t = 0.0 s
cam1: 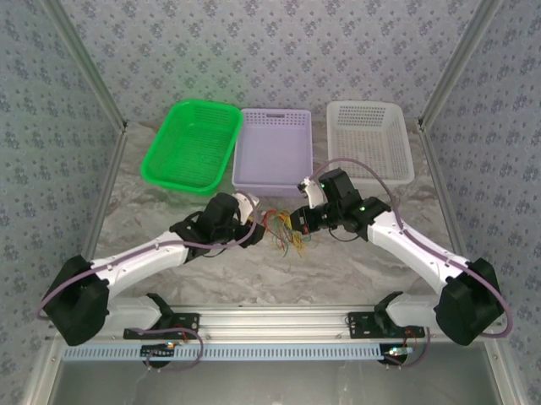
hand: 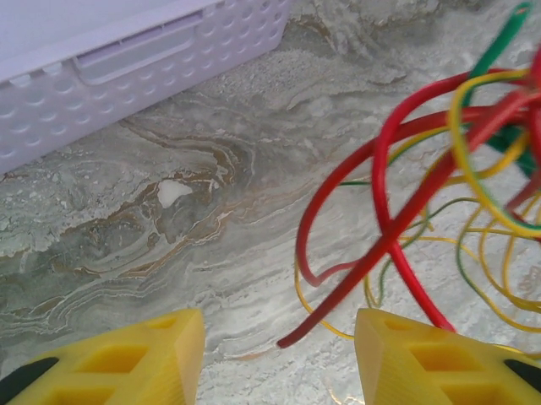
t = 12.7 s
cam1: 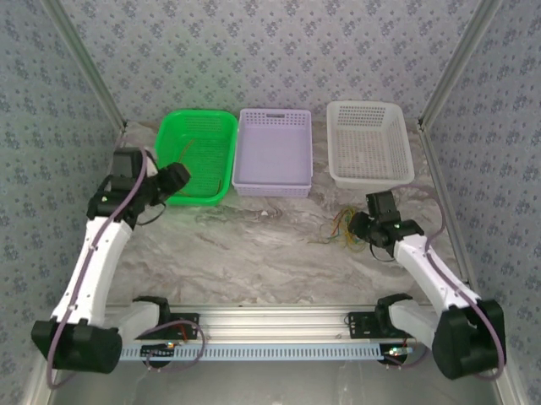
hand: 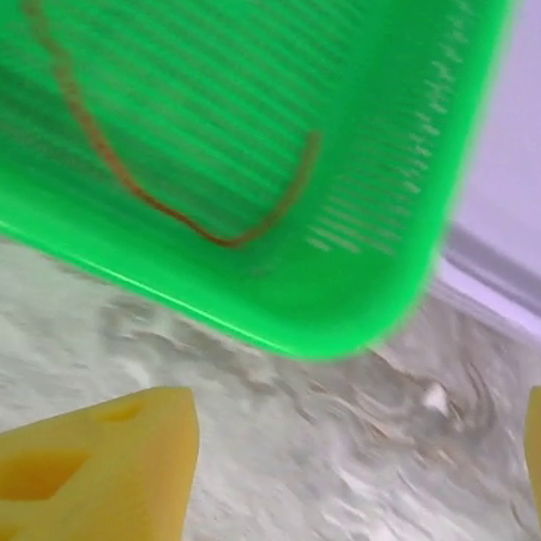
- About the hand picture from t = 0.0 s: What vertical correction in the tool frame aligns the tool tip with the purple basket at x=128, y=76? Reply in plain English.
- Around 56mm up, I think.
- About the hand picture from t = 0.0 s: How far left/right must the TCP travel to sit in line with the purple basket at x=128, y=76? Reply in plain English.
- Around 88mm left.
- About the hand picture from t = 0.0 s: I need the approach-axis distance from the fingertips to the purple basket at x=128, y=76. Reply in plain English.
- The purple basket at x=128, y=76 is 135mm ahead.
